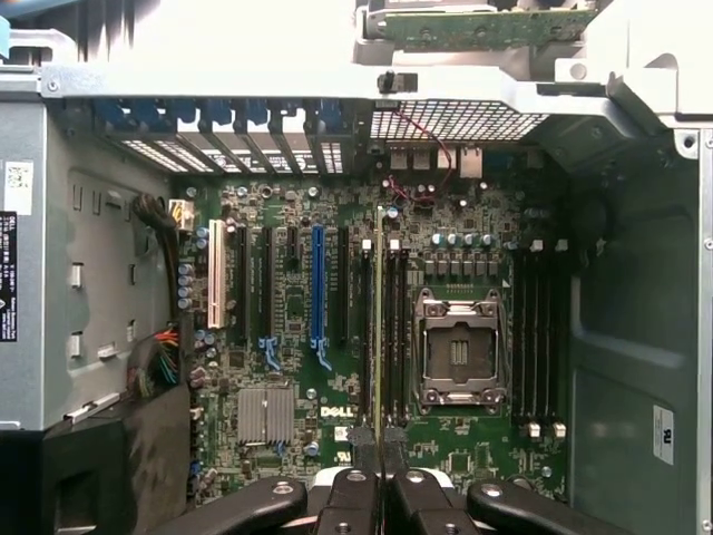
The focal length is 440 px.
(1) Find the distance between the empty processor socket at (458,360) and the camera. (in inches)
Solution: approximately 14.2 inches
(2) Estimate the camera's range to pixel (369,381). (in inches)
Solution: approximately 14.2 inches
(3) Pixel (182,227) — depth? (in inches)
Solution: approximately 13.5 inches
